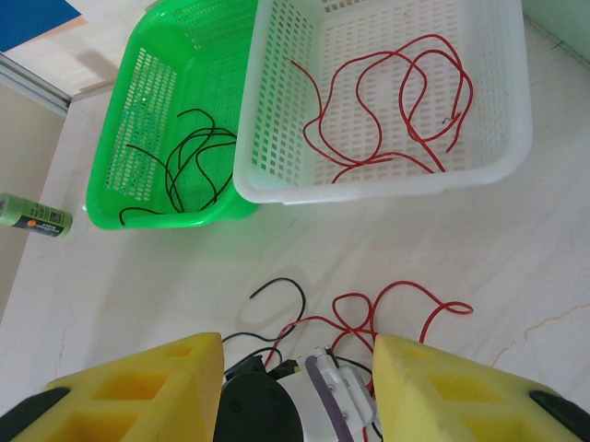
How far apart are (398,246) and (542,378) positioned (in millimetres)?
165

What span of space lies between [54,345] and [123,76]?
0.443 metres

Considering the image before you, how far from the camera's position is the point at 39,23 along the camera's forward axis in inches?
25.19

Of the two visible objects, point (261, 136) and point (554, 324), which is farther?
point (261, 136)

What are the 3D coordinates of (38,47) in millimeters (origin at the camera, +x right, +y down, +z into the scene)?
(-495, -338, 697)

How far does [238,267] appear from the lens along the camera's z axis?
46.7cm

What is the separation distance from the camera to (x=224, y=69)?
588mm

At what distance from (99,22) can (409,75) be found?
0.544 m

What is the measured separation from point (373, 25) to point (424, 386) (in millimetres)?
509

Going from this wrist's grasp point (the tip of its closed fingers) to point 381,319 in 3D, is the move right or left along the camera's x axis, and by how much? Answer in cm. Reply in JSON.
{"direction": "right", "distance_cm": 8.8}

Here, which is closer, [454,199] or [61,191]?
[454,199]

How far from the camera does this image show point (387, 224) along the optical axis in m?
0.395

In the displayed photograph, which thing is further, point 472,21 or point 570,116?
point 472,21

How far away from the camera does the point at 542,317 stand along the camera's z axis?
1.016ft

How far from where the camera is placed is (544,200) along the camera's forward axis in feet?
1.098

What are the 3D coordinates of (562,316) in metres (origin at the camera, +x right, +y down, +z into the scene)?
(0.228, 0.081, 0.304)

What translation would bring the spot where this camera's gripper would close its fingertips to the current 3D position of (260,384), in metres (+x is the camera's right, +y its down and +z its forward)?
(-0.019, 0.054, 0.100)

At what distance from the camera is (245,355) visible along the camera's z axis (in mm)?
424

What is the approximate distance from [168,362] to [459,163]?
1.215 feet

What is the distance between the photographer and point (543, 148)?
34.8cm

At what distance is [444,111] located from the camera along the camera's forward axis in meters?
0.397

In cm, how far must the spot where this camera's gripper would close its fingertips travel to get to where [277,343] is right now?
33.4

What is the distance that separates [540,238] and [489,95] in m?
0.140

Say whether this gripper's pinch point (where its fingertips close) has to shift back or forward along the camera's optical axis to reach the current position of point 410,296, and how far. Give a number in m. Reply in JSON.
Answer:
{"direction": "forward", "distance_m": 0.269}

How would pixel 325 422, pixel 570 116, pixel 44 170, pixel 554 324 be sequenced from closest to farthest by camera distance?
1. pixel 325 422
2. pixel 554 324
3. pixel 570 116
4. pixel 44 170

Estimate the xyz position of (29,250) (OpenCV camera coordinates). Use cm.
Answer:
(-51.4, 5.8, 69.8)

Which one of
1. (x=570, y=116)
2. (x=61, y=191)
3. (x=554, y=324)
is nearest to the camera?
(x=554, y=324)
